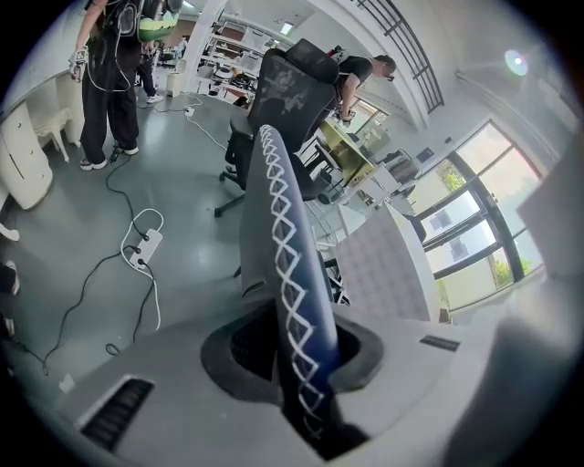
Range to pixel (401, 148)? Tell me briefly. Its depth is about 2.98 m.
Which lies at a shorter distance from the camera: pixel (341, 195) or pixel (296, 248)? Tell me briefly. It looks like pixel (296, 248) is nearer.
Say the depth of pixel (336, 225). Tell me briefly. The camera is 1.67 m from pixel (336, 225).
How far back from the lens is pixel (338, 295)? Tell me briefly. Its depth is about 1.11 m.
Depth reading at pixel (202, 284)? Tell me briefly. Roughly 0.68 m from the viewpoint.
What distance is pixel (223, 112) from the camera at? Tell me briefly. 1.66 m or so.
